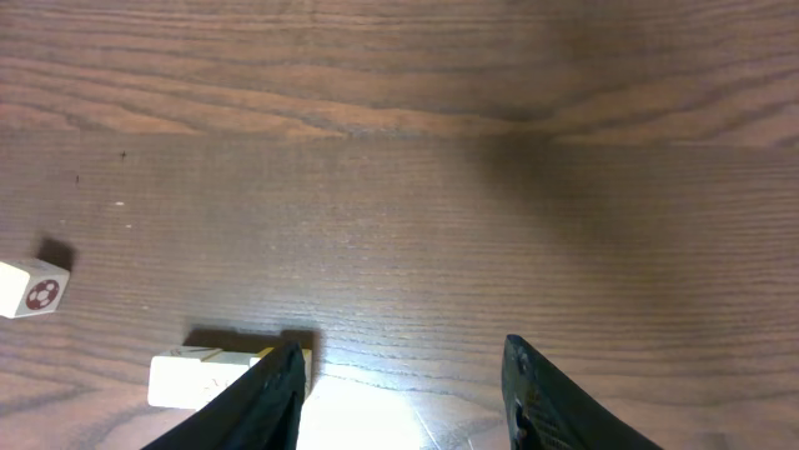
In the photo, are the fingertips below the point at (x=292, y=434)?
no
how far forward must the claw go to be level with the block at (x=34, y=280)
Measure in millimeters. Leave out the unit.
145
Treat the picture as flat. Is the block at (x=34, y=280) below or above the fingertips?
above
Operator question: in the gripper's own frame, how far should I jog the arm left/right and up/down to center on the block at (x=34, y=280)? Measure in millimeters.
left 232, then down 69
